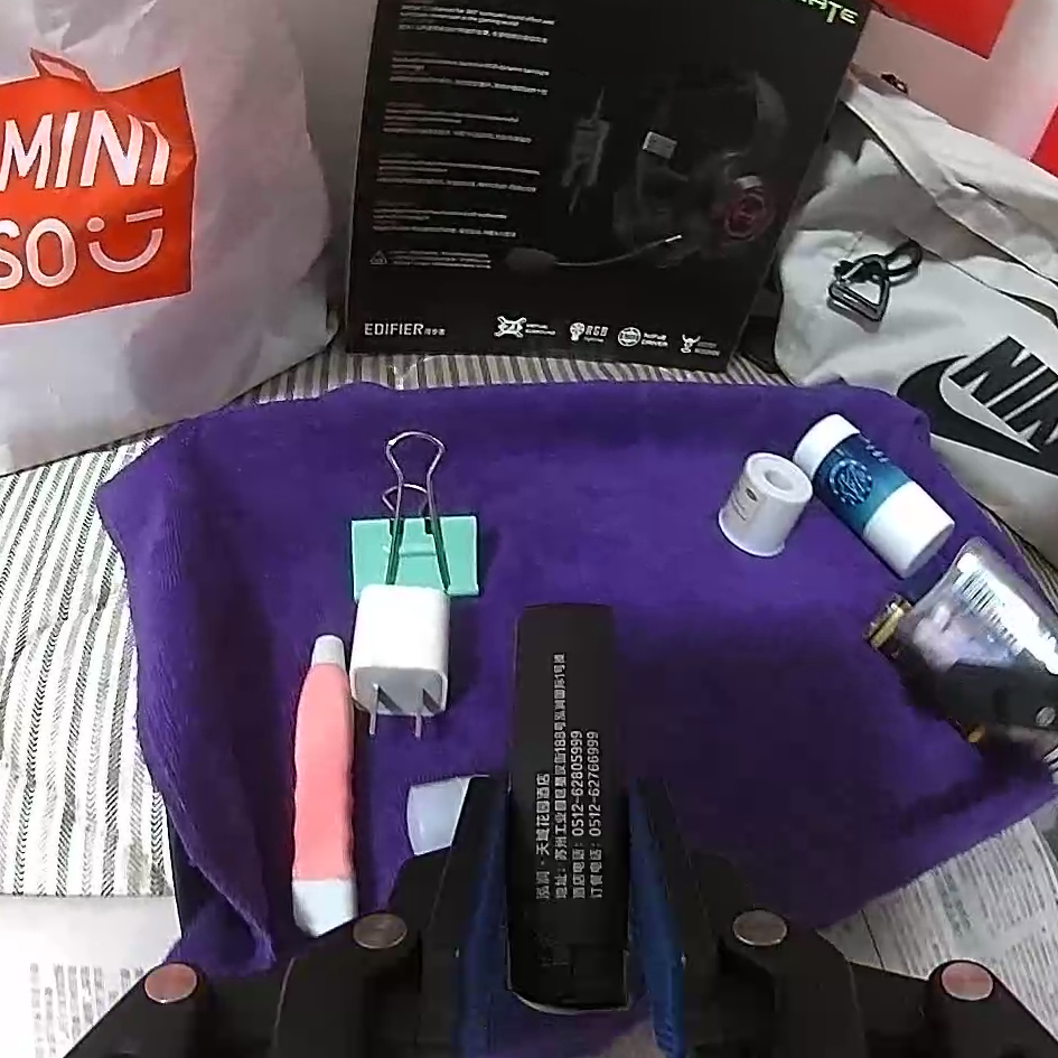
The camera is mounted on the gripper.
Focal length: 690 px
Question: The purple towel near [666, 632] from the black bar near [562, 799], distance?
Answer: Approximately 13.0 cm

Question: 4.1 cm of clearance, enough for the black bar?
Answer: Yep

Question: From this vantage point, how far off is the black bar?
Answer: Approximately 11.6 cm

